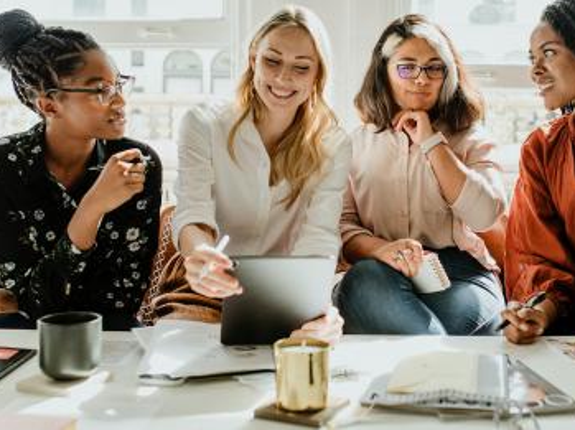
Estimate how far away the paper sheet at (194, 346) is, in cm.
138.6
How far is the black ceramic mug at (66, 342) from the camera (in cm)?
128.4
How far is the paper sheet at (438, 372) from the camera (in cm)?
126.8
